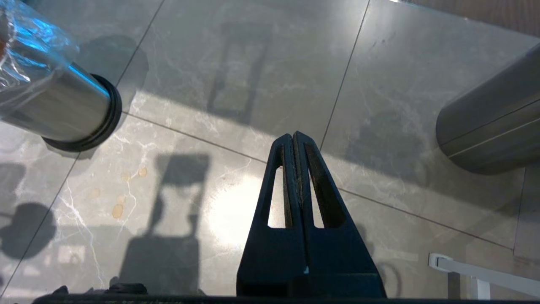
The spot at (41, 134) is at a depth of 0.63 metres.
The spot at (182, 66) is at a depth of 0.77 metres.
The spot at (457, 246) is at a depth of 0.63 metres.
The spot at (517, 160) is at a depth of 0.58 metres.
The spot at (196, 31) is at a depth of 0.80 metres.
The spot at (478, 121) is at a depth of 0.58 metres.
